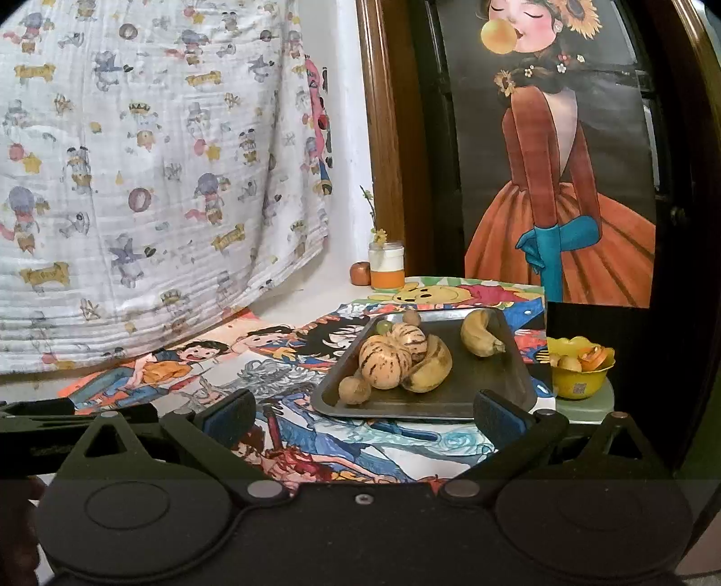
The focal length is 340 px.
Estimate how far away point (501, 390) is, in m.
0.292
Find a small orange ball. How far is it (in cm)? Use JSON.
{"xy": [361, 273], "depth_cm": 80.8}
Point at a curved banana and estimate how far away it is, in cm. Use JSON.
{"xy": [433, 374], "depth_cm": 30.5}
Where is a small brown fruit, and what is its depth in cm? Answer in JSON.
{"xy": [355, 390], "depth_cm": 29.7}
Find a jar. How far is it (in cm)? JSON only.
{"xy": [386, 266], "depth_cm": 74.0}
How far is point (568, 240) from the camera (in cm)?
79.3
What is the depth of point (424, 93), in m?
0.865
